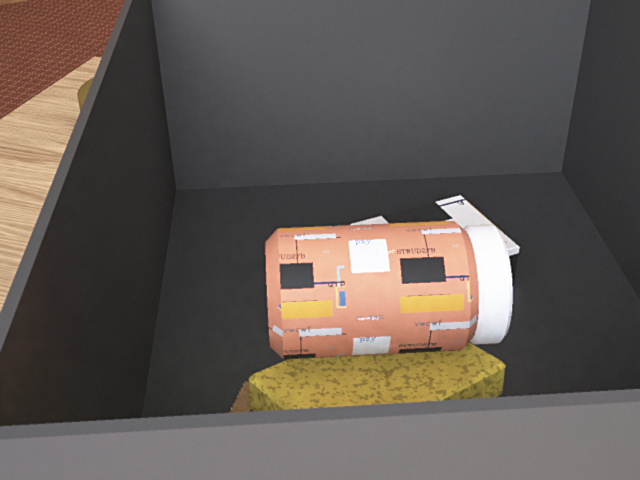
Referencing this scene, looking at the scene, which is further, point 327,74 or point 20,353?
point 327,74

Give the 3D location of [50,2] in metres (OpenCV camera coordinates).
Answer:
(-1.129, -0.995, 3.468)

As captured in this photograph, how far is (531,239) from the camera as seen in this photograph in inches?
21.90

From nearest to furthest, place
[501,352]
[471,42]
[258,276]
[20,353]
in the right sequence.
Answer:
[20,353], [501,352], [258,276], [471,42]

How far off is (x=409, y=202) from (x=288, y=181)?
0.092 meters

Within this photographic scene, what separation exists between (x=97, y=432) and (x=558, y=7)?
464 millimetres

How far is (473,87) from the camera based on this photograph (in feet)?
1.923

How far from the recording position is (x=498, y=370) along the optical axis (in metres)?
0.389

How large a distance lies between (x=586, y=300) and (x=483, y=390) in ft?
0.484

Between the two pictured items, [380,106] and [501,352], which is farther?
[380,106]

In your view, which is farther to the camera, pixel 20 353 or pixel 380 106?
pixel 380 106

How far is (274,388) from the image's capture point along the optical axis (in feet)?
1.221

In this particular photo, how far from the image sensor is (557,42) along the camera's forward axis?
57.1cm

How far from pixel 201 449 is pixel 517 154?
0.466 m

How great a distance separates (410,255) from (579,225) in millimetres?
245

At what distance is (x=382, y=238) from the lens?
37.5 centimetres

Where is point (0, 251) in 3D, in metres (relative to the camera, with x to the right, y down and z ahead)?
(-0.216, 0.008, 0.560)

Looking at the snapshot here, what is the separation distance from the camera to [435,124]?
60.1 cm

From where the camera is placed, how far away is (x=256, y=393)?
0.379 metres

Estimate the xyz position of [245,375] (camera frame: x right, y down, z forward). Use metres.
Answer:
(-0.041, 0.074, 0.453)

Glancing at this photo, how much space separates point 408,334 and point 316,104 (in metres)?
0.259

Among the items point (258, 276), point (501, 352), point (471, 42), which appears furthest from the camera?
point (471, 42)

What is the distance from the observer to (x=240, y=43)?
1.826ft
